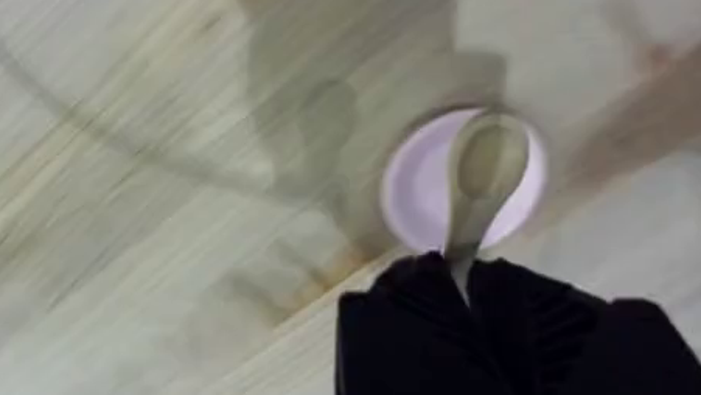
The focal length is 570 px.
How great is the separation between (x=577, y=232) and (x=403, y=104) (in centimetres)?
12.7

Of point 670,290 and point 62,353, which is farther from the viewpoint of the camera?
point 670,290

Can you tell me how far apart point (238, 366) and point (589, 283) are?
21.3 centimetres

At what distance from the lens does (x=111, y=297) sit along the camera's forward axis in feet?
0.980

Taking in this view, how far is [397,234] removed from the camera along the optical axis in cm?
29.0

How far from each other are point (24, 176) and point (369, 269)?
0.178 m

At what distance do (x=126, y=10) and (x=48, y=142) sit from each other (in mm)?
72

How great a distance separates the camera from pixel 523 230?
1.021 feet

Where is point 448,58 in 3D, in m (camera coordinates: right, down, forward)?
(0.044, -0.063, 0.263)

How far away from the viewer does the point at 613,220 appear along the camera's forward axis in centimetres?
31.5

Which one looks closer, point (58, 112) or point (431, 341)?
point (431, 341)

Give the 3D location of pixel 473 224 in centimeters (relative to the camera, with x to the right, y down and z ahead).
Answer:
(4.2, 0.9, 19.4)

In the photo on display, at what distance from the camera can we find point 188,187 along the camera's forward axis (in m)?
0.275

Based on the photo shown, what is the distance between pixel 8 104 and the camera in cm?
24.7

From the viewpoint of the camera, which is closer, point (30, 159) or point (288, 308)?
point (30, 159)

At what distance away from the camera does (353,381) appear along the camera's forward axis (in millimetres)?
129

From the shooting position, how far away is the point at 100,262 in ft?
0.945

